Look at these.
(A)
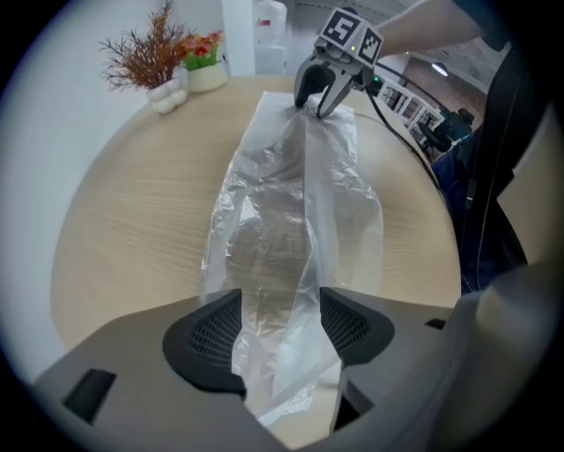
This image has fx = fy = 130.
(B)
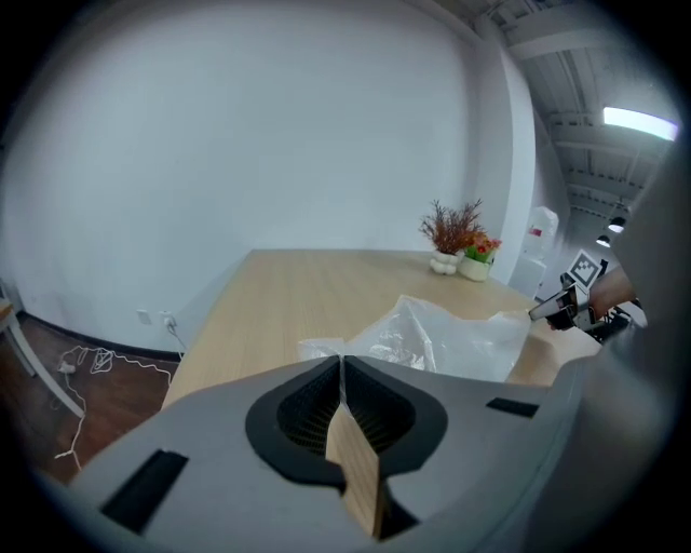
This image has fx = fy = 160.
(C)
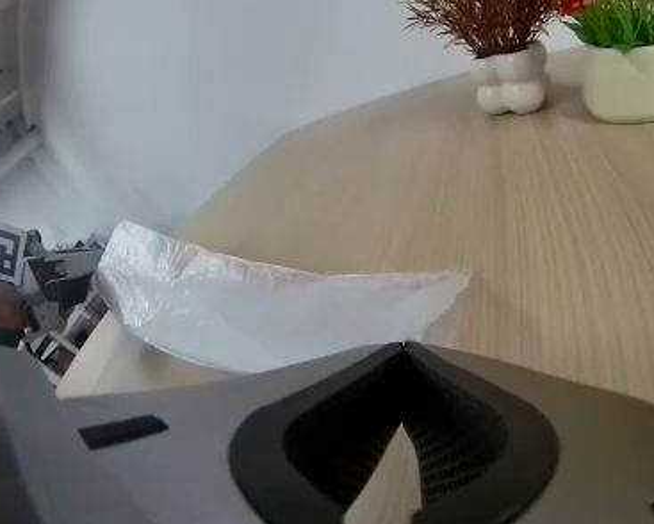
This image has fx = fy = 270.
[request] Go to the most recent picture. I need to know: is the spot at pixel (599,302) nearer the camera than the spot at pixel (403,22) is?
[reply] Yes.
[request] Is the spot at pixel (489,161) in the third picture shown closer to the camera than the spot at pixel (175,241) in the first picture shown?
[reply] No.
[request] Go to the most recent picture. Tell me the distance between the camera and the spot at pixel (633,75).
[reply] 101 mm.
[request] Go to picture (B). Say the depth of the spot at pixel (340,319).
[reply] 298 mm.
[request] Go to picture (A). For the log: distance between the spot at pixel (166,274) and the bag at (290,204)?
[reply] 152 mm.
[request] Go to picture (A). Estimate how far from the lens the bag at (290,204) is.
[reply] 144 mm.
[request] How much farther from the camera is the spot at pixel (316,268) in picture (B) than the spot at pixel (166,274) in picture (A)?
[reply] 414 mm.
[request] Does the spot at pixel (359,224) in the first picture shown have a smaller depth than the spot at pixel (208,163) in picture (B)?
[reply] Yes.
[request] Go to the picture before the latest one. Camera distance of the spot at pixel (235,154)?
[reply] 488 mm.
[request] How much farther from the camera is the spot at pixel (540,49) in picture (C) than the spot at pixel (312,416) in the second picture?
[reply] 117 mm.
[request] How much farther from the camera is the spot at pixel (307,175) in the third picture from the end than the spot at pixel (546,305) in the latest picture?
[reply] 38 mm.
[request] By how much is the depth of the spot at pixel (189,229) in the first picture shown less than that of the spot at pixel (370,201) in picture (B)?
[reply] 625 mm.
